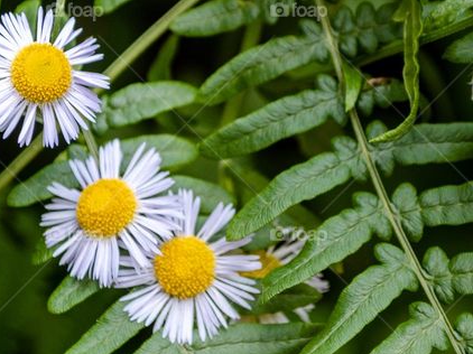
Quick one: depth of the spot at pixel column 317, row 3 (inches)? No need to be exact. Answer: Looking through the camera, the spot at pixel column 317, row 3 is about 8 in away.
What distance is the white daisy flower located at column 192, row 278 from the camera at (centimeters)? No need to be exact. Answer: From the lens, the white daisy flower located at column 192, row 278 is about 19 cm away.
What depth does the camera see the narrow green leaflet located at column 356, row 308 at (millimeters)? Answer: Relative to the camera, the narrow green leaflet located at column 356, row 308 sits at a depth of 178 mm.
